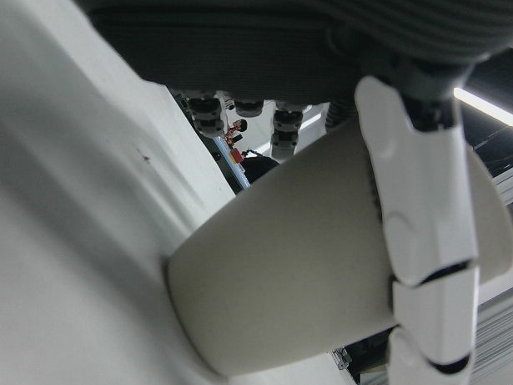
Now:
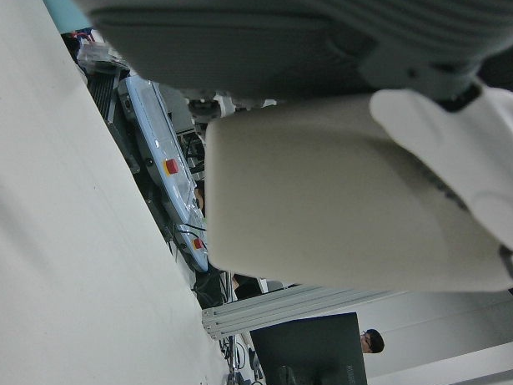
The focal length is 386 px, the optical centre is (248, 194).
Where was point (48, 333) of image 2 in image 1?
hidden
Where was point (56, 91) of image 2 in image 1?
[167, 102]
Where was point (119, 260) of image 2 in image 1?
hidden
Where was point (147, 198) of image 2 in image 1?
hidden
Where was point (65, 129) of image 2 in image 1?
[186, 138]
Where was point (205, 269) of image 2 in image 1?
hidden
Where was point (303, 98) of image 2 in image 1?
moved
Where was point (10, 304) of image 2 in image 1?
hidden
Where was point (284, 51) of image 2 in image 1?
on the gripper
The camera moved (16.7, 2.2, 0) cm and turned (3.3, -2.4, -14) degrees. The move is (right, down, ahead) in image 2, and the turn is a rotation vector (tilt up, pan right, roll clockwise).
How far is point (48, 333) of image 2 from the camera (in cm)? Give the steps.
Same point in image 1: hidden, so can't triangulate
Estimated depth ~ 31.0 cm
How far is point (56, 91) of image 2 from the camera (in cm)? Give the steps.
Same point in image 1: (167, 102)
Lens distortion: small
With the camera's turn undone = (167, 102) rotated by (-3.3, 2.4, 14) degrees = (206, 111)
Disparity in x = 206 - 56 = 150 px
Pixels from centre = 206 - 248 = -42 px
Depth = (focal length * move right - pixels from centre * move ahead) / disparity = (386 * 16.7 - (-42) * 0) / 150 = (6446.2 - 0) / 150 = 6446.2 / 150 = 43.0 cm
